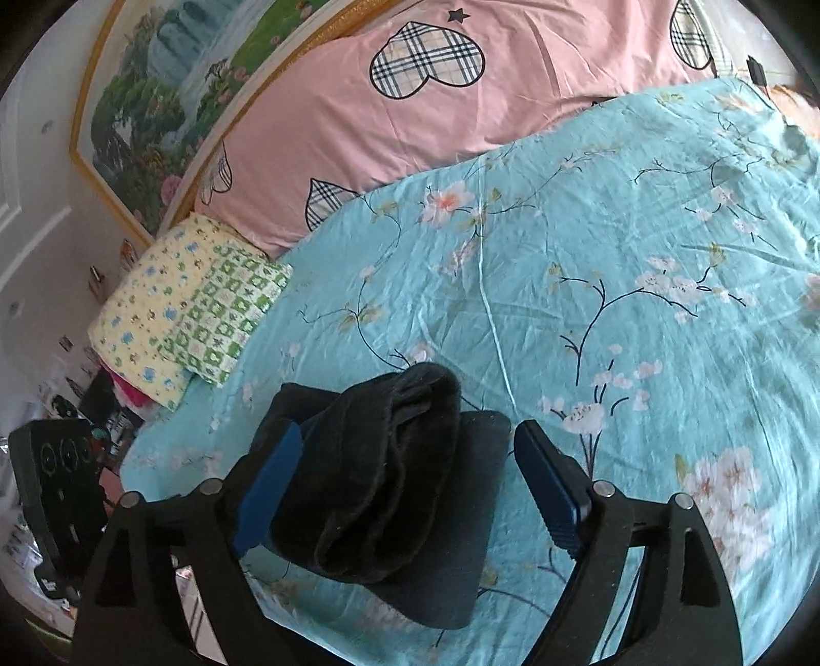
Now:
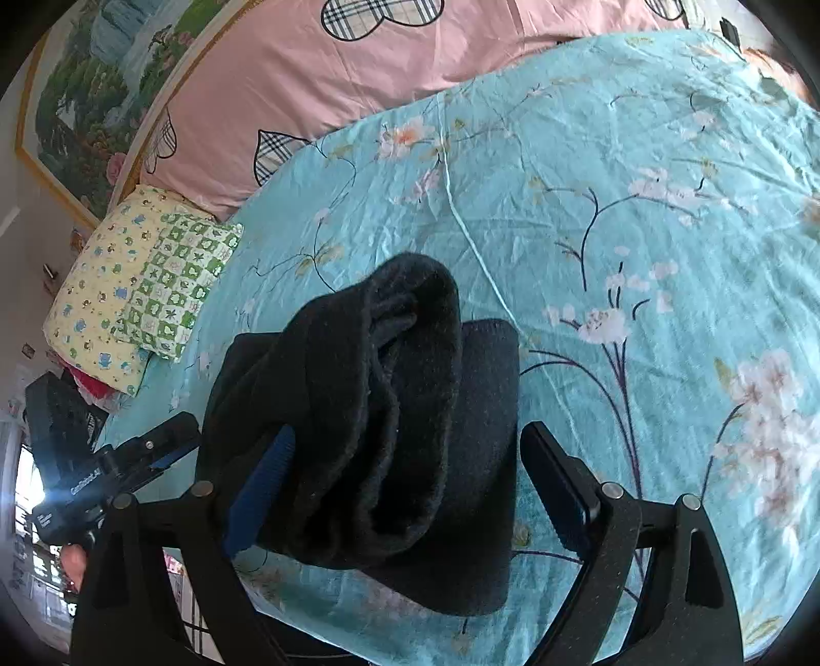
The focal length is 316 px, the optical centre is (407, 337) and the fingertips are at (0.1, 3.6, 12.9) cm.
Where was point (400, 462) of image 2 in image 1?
[403, 512]
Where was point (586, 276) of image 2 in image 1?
[579, 371]
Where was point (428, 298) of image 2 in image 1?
[439, 392]
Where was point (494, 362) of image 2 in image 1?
[484, 446]
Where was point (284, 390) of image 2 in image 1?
[324, 450]
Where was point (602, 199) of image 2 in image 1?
[609, 293]
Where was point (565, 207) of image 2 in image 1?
[575, 300]
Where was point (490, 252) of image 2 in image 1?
[506, 338]
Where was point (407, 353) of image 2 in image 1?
[417, 434]
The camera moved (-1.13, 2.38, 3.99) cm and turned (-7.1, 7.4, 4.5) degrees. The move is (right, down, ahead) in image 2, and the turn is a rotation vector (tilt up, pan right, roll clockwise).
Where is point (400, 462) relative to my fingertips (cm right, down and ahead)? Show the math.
In image 1: (403, 512)
Lens distortion: too large to triangulate
Estimated depth ≈ 10.1 cm
Right of the camera ≈ -0.2 cm
Down from the camera ≈ 4.3 cm
Offset = (right, down, depth) − fingertips = (-0.2, 4.3, 10.1) − (0.1, 3.6, 12.9) = (-0.3, 0.7, -2.8) cm
Between the fingers? maybe
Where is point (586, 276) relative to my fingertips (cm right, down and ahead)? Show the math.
In image 1: (579, 371)
Lens distortion: large, but it mostly cancels out here
Corrected for the turn = (579, 371) rotated by (7.1, -7.4, -4.5) degrees = (529, 320)
Parallax in x = 529 − 586 = -57 px
Pixels from centre = 529 − 407 = 122 px
Depth = (focal length × move right − pixels from centre × move ahead) / parallax = (316 × (-1.13) − 122 × 3.99) / (-57) = (-357.08 − 486.78) / (-57) = -843.86 / (-57) = 14.8 cm
Right of the camera ≈ 9.6 cm
Down from the camera ≈ -3.3 cm
Offset = (right, down, depth) − fingertips = (9.6, -3.3, 14.8) − (0.1, 3.6, 12.9) = (9.5, -6.9, 1.9) cm
Between the fingers? no
